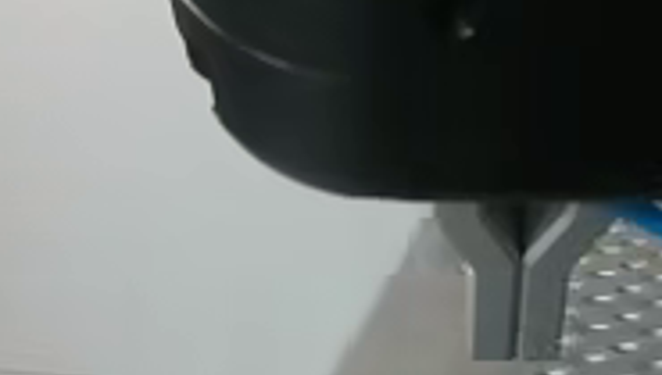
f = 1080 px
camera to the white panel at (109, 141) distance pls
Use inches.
Approximately 56.2 in
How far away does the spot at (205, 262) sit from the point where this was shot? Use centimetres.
Approximately 145.6 cm
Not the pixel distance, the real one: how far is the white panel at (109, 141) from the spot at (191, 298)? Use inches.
Approximately 9.2 in
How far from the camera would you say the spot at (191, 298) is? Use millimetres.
Approximately 1483 mm
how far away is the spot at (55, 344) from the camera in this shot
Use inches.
Approximately 62.0 in
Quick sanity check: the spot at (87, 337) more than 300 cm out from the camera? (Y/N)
N
